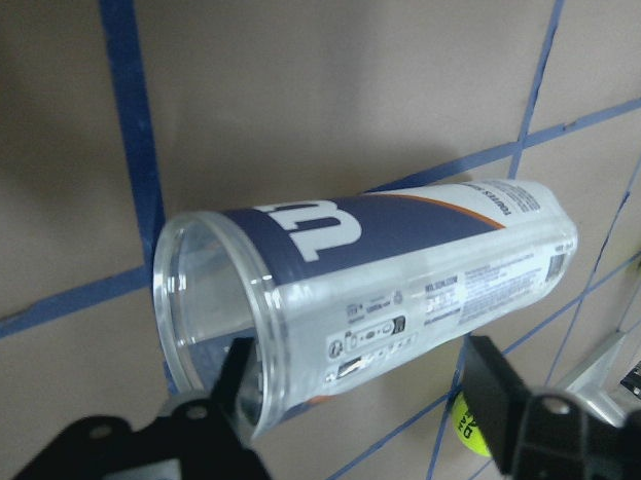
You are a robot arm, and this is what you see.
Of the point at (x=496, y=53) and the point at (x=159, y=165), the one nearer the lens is the point at (x=159, y=165).
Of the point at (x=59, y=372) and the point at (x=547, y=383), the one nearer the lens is the point at (x=59, y=372).
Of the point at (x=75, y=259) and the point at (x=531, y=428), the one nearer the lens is the point at (x=531, y=428).
